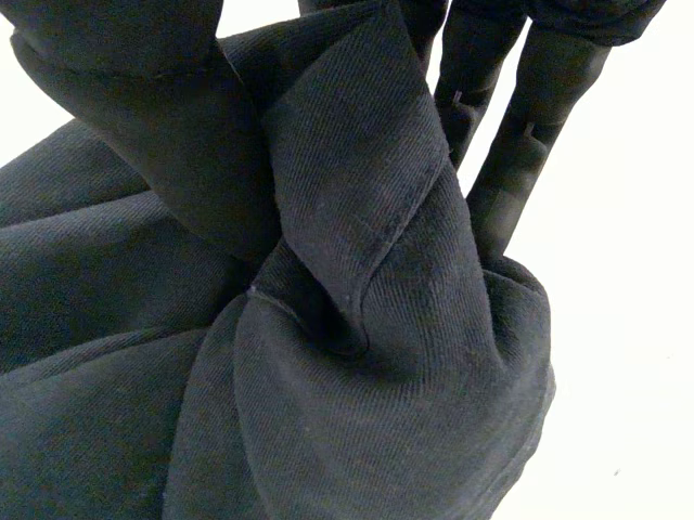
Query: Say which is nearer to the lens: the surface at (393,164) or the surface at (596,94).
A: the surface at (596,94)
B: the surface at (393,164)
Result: B
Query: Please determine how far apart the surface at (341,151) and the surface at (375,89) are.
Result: 1.2 centimetres.
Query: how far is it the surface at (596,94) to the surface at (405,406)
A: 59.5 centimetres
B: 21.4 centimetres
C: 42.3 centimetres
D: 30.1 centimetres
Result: A
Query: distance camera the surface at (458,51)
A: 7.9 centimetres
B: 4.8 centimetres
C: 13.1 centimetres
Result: C
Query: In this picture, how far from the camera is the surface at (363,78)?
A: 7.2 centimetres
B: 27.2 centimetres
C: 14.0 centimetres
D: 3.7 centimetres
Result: A
